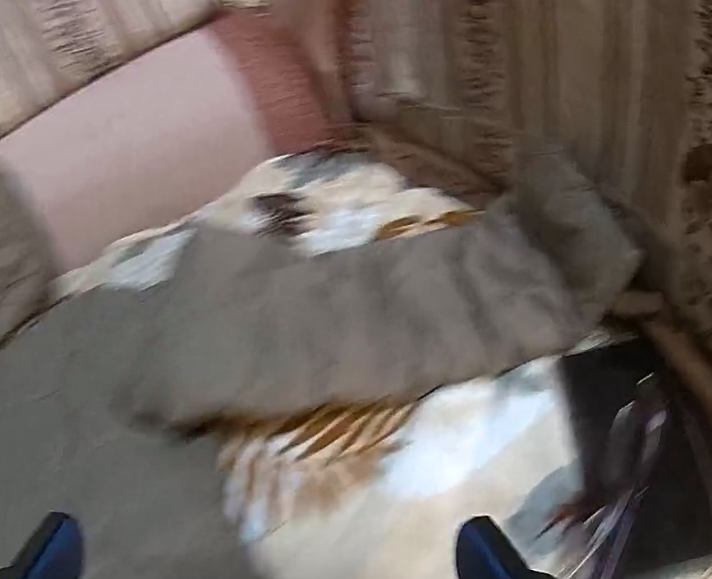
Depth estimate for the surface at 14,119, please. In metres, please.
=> 0.541 metres.
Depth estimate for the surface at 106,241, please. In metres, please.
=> 0.588 metres.
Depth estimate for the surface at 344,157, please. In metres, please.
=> 0.606 metres.
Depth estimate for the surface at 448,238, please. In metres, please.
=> 0.423 metres.
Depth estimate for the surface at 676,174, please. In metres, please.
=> 0.273 metres.
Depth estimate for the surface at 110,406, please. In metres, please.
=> 0.332 metres.
